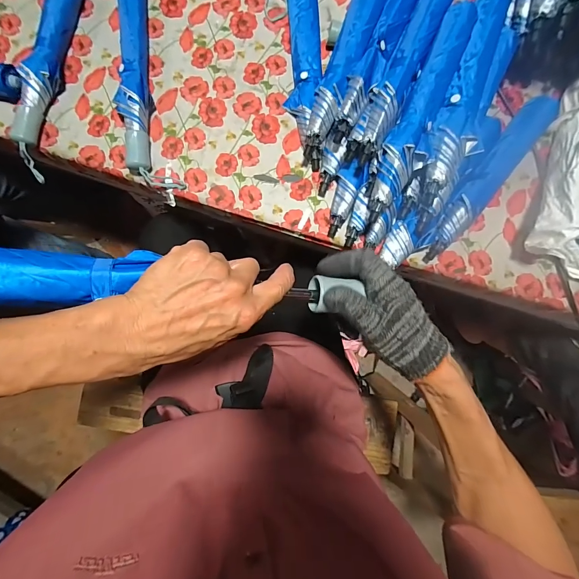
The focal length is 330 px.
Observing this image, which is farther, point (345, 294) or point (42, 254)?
point (345, 294)

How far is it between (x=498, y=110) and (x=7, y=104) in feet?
2.933

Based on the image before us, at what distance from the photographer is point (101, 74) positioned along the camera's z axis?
538mm

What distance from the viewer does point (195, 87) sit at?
54.8cm

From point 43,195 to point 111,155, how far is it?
788mm

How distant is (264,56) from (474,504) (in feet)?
2.316

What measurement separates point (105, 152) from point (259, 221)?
11.71 inches

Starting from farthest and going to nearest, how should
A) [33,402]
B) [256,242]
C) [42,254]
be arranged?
1. [33,402]
2. [256,242]
3. [42,254]

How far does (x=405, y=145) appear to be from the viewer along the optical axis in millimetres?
466

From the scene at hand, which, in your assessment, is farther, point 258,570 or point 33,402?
point 33,402

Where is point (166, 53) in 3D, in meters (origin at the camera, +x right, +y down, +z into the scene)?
(-0.227, -0.434, 0.549)

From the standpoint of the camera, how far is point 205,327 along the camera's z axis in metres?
0.244

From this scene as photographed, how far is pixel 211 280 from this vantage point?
243mm

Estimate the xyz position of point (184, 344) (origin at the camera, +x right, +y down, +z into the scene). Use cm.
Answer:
(-8.1, 4.0, 24.3)

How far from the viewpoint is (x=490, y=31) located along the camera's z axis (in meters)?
0.486

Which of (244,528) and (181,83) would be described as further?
(181,83)

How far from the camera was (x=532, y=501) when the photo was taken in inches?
12.94

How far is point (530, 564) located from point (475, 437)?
9.9 centimetres

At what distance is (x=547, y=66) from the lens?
0.551m

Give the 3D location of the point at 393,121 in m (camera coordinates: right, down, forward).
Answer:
(0.151, -0.253, 0.484)

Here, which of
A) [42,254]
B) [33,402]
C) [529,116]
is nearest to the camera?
[42,254]

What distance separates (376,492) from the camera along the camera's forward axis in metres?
0.351

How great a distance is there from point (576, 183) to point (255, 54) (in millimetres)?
549
